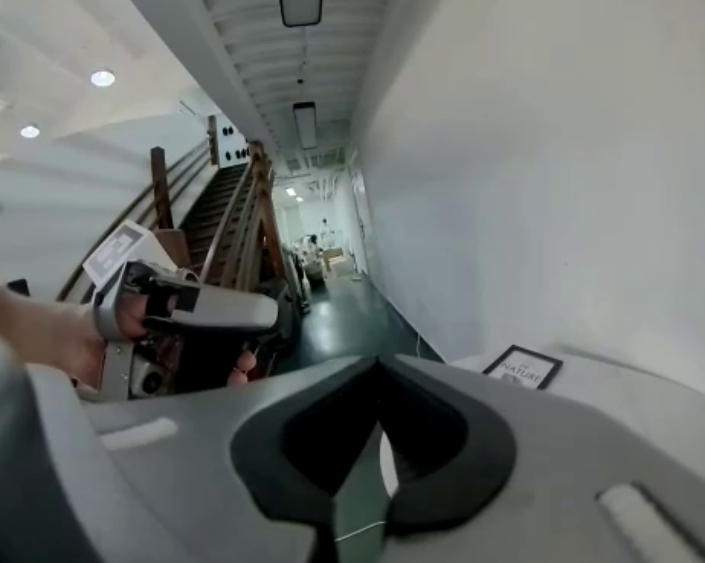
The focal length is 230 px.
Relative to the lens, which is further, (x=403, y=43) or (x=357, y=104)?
(x=357, y=104)

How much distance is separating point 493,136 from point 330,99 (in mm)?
2236

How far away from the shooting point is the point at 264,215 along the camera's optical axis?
102.85 inches

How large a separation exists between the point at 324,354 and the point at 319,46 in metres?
2.64

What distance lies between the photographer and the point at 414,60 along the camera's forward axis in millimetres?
810

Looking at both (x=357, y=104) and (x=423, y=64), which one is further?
(x=357, y=104)

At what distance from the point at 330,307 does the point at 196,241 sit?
200.4 centimetres

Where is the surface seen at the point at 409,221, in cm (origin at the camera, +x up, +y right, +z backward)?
(42.2, 40.9, -157.6)

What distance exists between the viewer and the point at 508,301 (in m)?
0.78

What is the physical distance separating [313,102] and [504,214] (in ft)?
6.03

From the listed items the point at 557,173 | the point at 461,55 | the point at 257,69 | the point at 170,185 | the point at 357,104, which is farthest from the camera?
the point at 170,185

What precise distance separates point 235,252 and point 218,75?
1237 millimetres

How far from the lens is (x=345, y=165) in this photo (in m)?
3.82

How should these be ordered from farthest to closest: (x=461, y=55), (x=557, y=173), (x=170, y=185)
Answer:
(x=170, y=185), (x=461, y=55), (x=557, y=173)

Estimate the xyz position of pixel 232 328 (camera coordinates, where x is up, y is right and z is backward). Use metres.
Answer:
(-0.035, -0.083, -0.156)

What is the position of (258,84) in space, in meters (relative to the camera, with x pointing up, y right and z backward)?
(1.705, -0.899, -1.552)

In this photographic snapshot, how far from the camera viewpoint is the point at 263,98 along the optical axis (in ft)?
5.90

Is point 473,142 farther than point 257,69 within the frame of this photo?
No

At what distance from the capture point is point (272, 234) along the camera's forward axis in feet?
8.76

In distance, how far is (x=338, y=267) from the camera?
5.48 meters

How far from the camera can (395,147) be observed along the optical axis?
1.42m

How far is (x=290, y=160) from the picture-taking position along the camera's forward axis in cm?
384.5

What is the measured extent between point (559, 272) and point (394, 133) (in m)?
1.36
